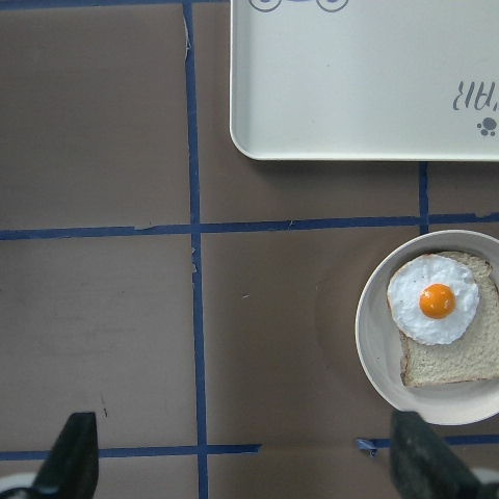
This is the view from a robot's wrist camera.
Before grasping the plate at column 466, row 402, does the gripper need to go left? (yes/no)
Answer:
no
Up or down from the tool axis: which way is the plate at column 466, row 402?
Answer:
down
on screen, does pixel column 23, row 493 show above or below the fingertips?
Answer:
below
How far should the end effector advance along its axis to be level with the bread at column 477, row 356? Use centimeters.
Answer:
about 32.7 centimeters
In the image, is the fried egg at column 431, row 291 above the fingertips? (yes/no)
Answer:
yes
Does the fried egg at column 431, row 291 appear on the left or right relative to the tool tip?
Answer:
right
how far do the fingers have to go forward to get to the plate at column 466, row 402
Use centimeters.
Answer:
about 33.0 centimeters
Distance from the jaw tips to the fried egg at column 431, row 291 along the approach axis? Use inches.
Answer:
about 12.5 inches
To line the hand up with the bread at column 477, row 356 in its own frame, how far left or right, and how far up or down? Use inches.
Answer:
right: 10.7 inches, down: 3.4 inches
